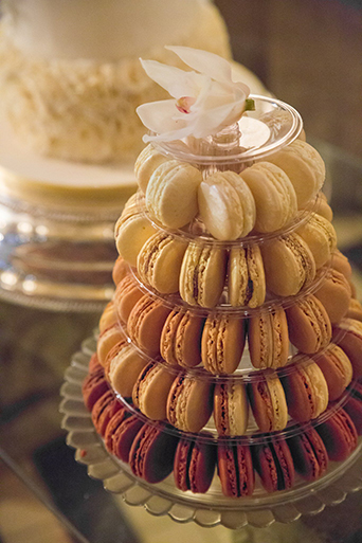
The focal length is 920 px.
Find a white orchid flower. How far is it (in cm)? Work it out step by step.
Pixel: (193, 96)
Edges: (141, 119), (241, 83)
Size in the image = √((241 - 141)² + (119 - 83)²) = 106 px
Real size ≈ 6.9 cm
Distance from the camera = focal length × real size / size in the image = 920 × 6.9 / 106 = 59.9 cm
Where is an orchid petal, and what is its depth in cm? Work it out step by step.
Pixel: (174, 78)
Edges: (140, 60), (198, 89)
Size in the image = √((198 - 140)² + (89 - 60)²) = 65 px
Real size ≈ 4.2 cm
Distance from the camera = focal length × real size / size in the image = 920 × 4.2 / 65 = 59.4 cm
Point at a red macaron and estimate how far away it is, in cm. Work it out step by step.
Pixel: (195, 464)
Edges: (191, 490), (200, 434)
Size in the image = √((200 - 191)² + (490 - 434)²) = 57 px
Real size ≈ 4.1 cm
Distance from the camera = focal length × real size / size in the image = 920 × 4.1 / 57 = 66.2 cm
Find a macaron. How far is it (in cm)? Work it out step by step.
Pixel: (271, 196)
Edges: (260, 162), (279, 229)
Size in the image = √((279 - 260)² + (229 - 162)²) = 70 px
Real size ≈ 4.4 cm
Distance from the camera = focal length × real size / size in the image = 920 × 4.4 / 70 = 57.8 cm
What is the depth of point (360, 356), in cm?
67.6
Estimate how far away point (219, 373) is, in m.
0.628
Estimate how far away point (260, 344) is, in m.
0.618
